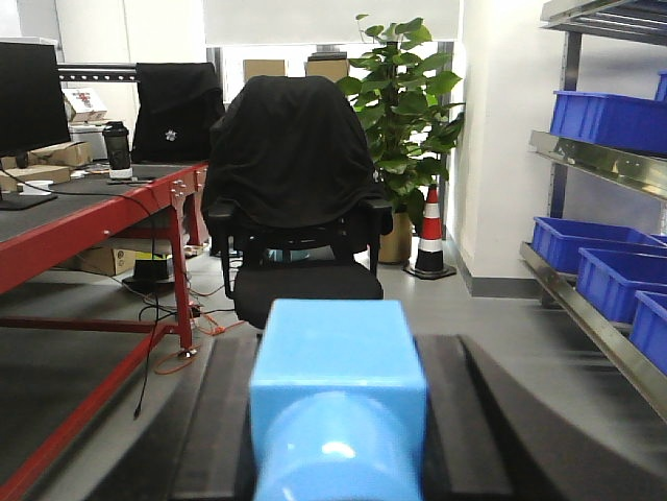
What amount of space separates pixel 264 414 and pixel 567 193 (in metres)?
2.551

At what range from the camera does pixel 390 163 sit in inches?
109.45

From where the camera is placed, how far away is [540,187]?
94.39 inches

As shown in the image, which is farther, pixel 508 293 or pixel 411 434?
pixel 508 293

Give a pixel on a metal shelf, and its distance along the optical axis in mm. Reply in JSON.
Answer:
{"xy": [584, 157], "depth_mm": 1782}

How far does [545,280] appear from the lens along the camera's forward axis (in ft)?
6.812

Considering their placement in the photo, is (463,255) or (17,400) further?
(463,255)

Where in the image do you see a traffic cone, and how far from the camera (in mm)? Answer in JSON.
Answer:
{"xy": [429, 235], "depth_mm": 2869}

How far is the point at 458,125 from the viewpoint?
282.4 cm

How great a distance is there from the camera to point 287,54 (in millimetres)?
3319

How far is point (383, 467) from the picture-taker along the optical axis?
0.074 meters

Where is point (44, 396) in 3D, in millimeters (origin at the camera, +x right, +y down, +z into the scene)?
(-1070, 599, 1933)

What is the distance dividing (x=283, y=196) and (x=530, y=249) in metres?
1.120

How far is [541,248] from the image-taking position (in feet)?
7.151

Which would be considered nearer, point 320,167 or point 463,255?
point 320,167

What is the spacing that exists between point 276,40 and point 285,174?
5.533 feet

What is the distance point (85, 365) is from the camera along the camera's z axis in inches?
83.81

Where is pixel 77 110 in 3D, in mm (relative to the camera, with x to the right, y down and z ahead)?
(-1342, -649, 2740)

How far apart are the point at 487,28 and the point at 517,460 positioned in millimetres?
2587

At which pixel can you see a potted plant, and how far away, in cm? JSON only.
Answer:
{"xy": [401, 116], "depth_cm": 285.6}
